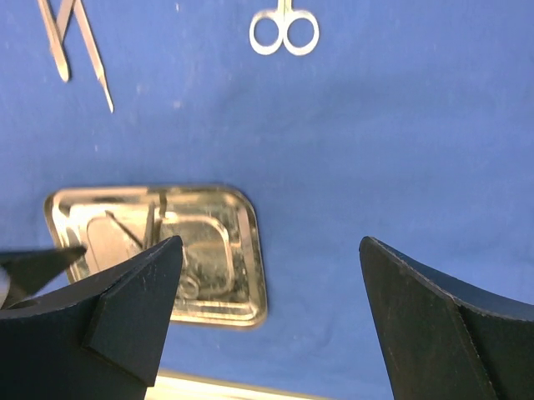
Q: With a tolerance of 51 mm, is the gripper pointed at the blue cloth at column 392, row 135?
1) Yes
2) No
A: 2
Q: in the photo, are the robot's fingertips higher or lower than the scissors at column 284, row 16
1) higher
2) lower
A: 2
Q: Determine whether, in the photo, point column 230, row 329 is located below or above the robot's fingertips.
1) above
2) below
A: 2
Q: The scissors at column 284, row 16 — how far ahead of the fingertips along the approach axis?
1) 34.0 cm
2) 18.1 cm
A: 2
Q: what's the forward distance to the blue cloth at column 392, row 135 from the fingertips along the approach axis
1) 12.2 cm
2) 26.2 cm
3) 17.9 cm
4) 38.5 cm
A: 1
